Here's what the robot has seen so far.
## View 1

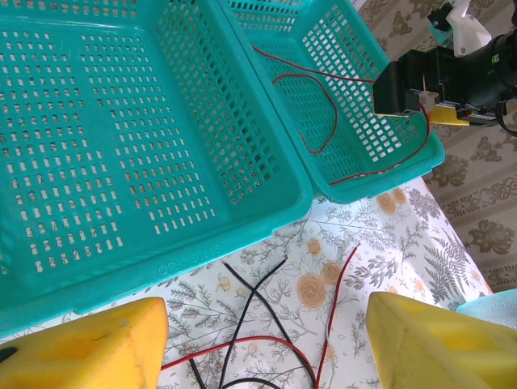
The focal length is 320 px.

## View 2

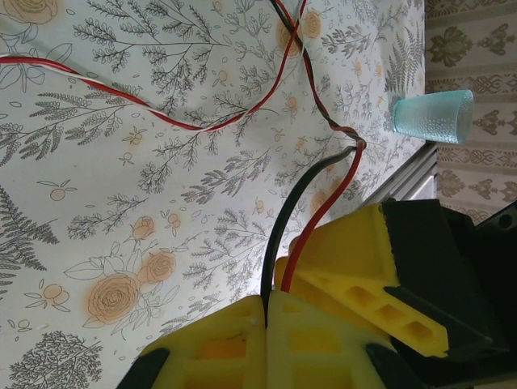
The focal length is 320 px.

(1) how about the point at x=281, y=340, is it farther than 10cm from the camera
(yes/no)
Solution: no
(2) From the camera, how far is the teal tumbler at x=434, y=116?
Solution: 45cm
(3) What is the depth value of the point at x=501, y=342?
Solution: 11cm
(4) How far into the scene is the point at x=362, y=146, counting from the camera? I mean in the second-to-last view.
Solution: 51cm
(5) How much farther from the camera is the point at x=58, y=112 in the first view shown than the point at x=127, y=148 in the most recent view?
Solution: 8cm
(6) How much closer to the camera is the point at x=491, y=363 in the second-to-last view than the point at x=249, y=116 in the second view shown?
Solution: 25cm
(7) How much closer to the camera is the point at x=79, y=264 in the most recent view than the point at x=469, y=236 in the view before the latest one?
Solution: 37cm
